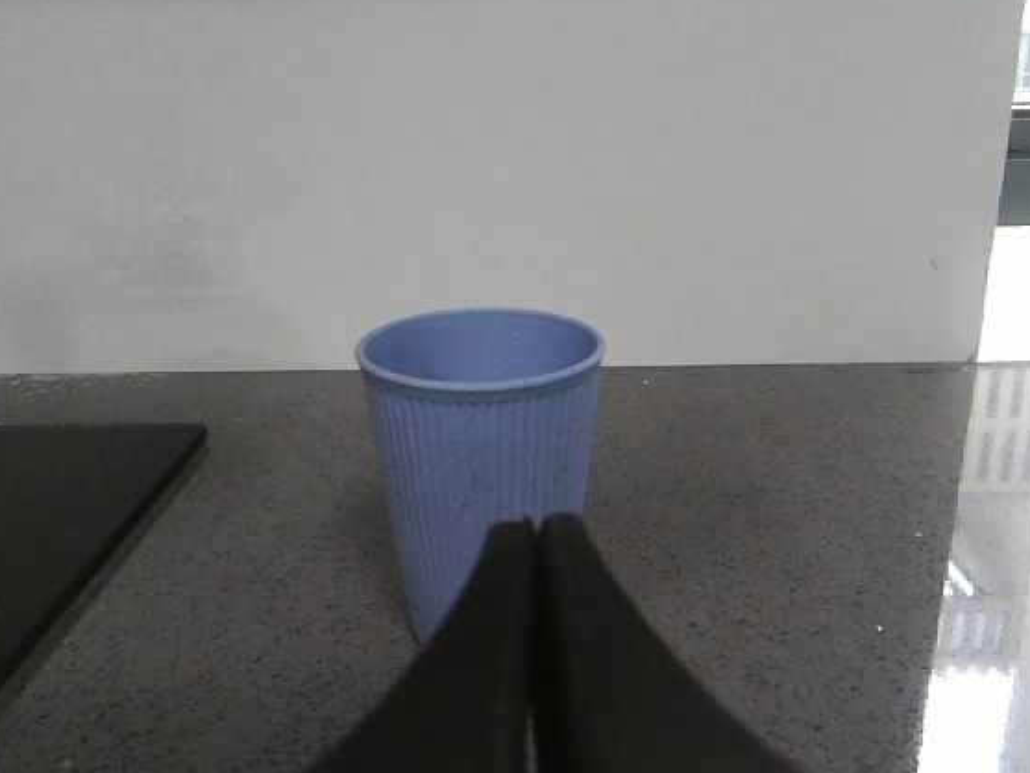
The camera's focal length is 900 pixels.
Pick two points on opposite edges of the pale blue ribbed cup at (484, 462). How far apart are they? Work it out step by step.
Real span: about 6.8 cm
Edge pixels: (385, 484), (593, 440)
Apparent span = sqrt((593 - 385)^2 + (484 - 440)^2) = 213 px
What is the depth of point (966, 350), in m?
0.586
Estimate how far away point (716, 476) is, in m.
0.439
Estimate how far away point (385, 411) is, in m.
0.275
